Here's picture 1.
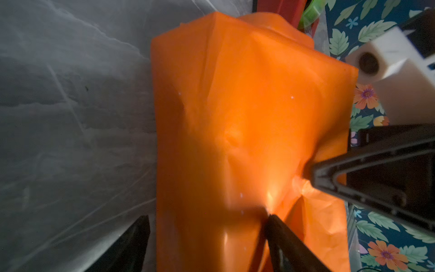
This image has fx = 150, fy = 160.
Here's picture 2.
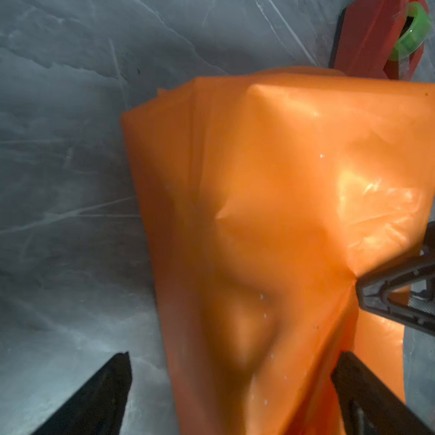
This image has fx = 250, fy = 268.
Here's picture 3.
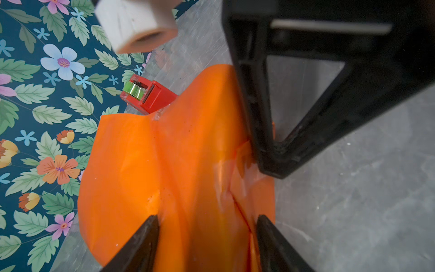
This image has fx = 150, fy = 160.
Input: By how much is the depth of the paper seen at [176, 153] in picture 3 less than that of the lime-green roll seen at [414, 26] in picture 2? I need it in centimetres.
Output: 12.7cm
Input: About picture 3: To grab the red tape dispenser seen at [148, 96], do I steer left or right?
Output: Left
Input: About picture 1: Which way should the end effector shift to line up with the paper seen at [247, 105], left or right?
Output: Right
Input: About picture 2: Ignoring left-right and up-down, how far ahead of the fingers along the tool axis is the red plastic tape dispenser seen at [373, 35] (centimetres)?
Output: Approximately 22.4cm
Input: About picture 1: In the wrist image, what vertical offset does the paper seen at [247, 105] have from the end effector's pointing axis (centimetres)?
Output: Up by 6.6cm
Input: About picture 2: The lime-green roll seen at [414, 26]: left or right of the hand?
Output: Right
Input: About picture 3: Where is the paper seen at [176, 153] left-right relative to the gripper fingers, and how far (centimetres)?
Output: Left by 2.0cm
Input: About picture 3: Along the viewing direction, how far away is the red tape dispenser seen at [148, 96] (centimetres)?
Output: Approximately 23.3cm
